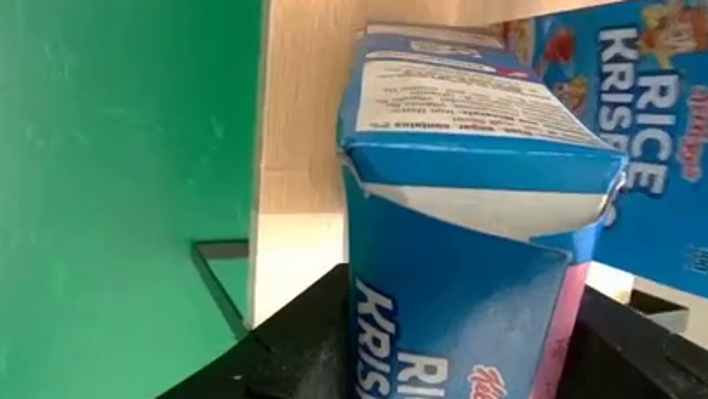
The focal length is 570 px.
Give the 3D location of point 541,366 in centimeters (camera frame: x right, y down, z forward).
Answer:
(2.6, 2.3, 7.7)

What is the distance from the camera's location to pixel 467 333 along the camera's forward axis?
0.076 meters

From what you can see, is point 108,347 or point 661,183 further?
point 108,347

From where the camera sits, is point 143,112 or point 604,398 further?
point 143,112

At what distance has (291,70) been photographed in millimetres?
196

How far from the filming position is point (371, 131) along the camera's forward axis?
72 millimetres

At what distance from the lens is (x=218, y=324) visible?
35.3 centimetres

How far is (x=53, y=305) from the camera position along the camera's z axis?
31.6 cm

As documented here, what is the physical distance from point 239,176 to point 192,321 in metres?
0.091

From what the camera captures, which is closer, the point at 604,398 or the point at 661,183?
the point at 604,398

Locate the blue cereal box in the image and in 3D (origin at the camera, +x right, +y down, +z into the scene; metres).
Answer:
[456,321], at (0.014, 0.016, 0.075)

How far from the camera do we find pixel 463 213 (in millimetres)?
70

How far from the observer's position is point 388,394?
0.081 m

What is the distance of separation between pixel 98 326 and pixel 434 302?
30.0 centimetres

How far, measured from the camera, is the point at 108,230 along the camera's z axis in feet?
1.053

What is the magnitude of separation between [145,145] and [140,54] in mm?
49

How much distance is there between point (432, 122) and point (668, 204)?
0.295ft

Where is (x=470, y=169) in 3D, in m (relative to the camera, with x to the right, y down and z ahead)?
(0.014, -0.004, 0.068)
